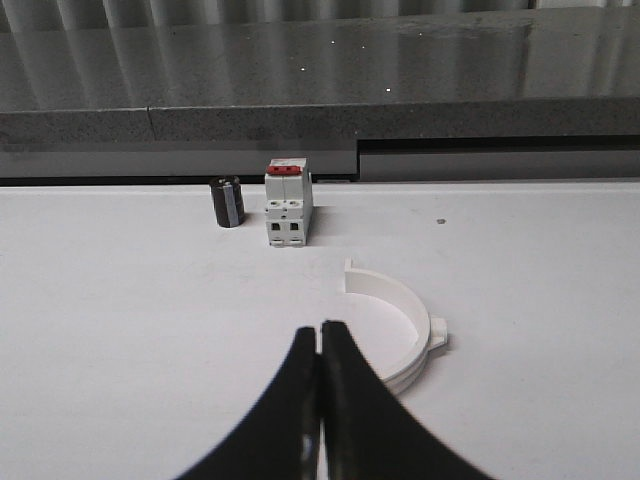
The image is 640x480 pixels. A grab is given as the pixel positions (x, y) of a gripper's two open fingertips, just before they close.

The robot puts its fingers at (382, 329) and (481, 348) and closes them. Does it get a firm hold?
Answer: Yes

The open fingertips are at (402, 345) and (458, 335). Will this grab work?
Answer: Yes

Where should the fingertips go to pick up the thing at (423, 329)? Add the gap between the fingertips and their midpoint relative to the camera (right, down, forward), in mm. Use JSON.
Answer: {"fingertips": [[398, 324], [444, 316]], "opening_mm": 35, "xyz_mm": [77, 68, 363]}

